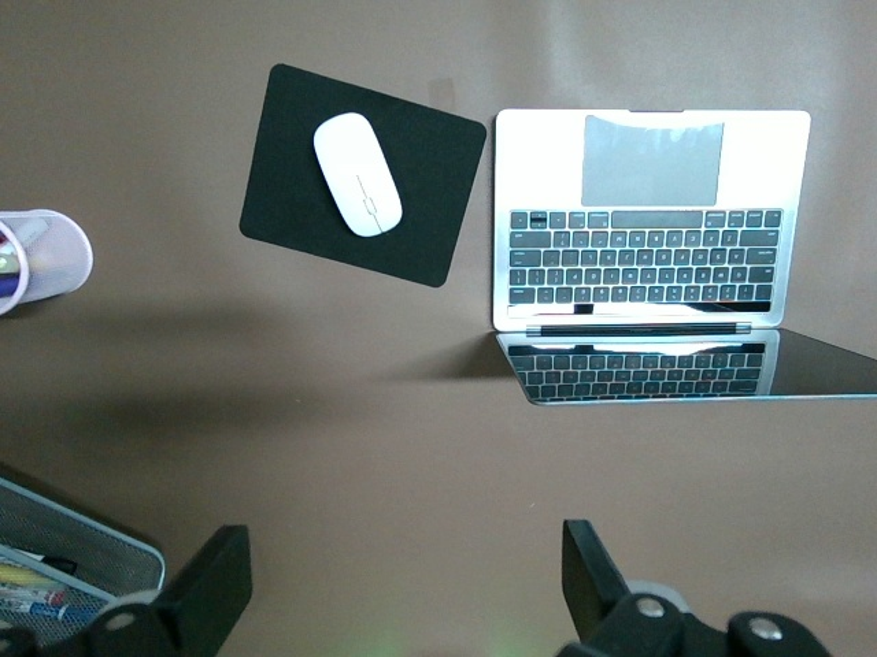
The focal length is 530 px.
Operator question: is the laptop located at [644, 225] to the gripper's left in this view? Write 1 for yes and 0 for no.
0
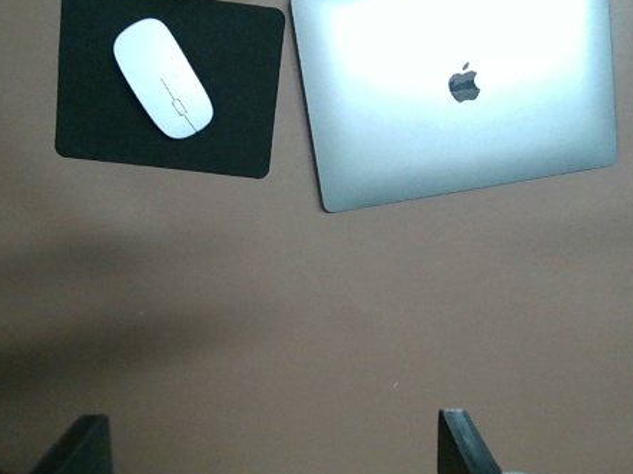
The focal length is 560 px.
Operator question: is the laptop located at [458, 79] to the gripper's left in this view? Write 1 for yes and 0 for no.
0
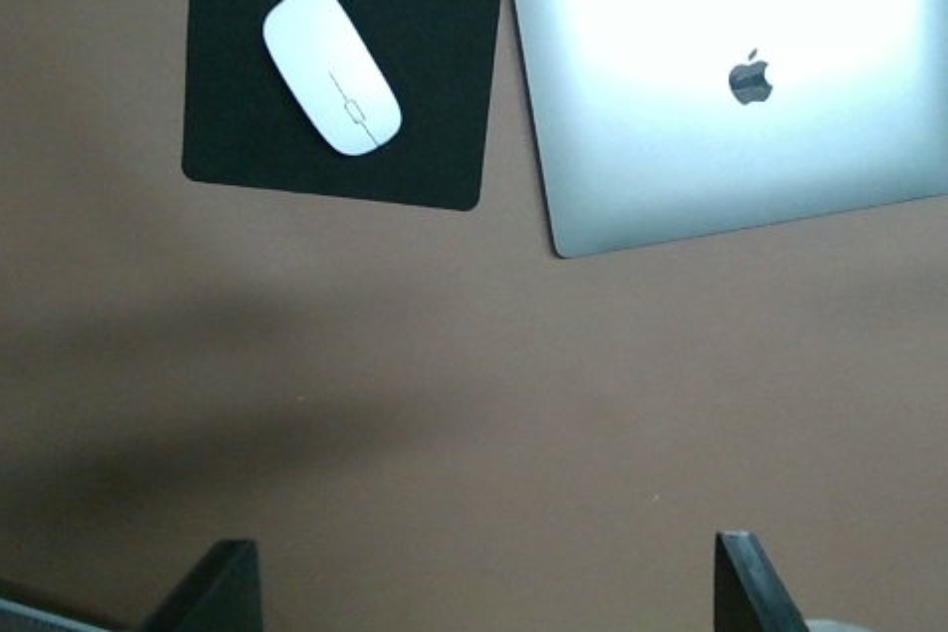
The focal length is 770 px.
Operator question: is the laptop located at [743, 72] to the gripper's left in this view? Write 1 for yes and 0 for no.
0
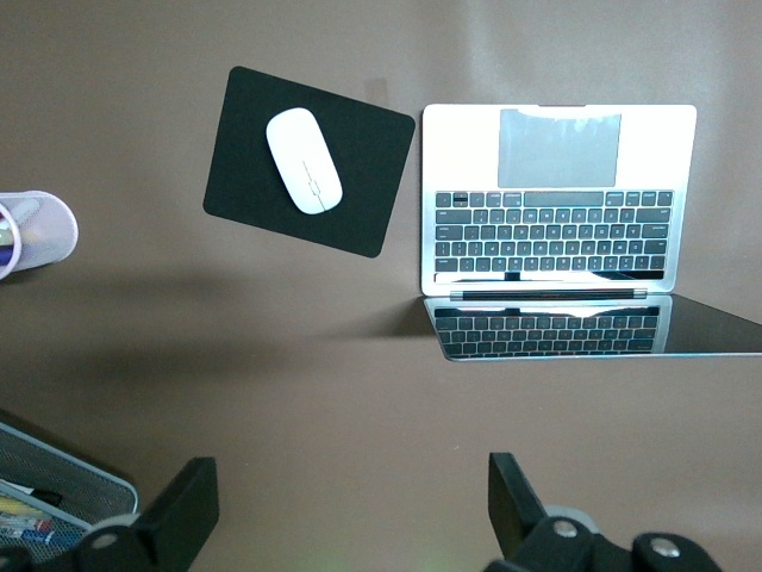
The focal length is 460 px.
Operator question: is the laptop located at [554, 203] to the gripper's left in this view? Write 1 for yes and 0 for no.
0
